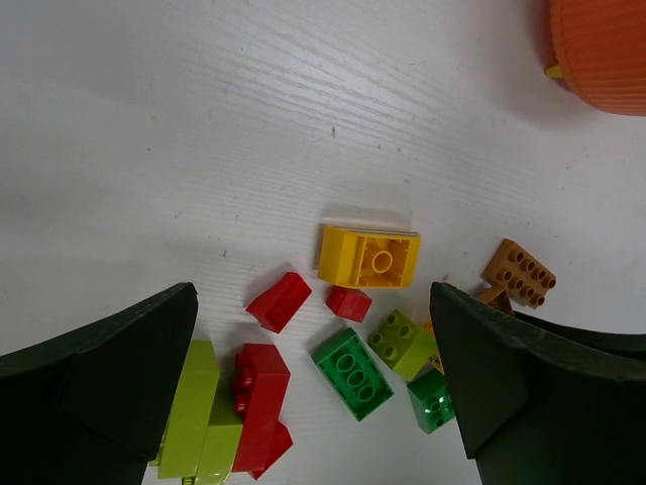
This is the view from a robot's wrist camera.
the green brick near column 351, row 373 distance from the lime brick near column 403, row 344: 3.9cm
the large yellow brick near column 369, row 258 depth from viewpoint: 22.5cm
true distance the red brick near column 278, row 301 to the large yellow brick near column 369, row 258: 5.7cm
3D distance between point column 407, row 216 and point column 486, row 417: 16.3cm
